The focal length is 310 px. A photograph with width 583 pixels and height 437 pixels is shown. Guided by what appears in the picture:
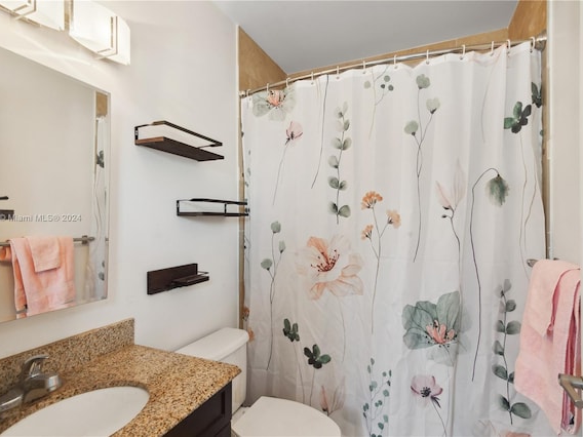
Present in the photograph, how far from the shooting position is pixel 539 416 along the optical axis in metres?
1.37

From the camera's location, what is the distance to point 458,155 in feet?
4.77

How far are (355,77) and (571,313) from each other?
4.27 ft

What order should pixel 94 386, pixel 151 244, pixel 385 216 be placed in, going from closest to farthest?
pixel 94 386, pixel 151 244, pixel 385 216

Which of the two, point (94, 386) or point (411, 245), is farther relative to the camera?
point (411, 245)

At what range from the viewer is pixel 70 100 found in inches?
38.6

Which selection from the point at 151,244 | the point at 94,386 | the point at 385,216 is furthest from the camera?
the point at 385,216

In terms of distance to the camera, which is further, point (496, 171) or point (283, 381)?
point (283, 381)

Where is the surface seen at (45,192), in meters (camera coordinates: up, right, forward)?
(0.08, -0.74, 0.92)

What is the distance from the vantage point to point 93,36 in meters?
1.01

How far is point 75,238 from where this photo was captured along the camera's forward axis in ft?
3.28

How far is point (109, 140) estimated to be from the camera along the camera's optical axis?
3.61 ft

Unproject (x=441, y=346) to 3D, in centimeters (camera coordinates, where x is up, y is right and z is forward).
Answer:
(-59, 69, 147)

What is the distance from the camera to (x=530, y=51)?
138cm

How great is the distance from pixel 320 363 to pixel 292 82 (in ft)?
5.44

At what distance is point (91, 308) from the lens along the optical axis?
1.06 meters

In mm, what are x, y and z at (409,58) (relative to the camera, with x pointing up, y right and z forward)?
(766, 561, 1533)

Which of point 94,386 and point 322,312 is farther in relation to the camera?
point 322,312

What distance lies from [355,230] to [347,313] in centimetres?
43

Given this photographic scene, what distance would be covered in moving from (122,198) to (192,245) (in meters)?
0.44

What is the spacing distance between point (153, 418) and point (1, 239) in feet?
2.02

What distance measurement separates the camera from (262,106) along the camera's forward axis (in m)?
1.84

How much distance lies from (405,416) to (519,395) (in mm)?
493
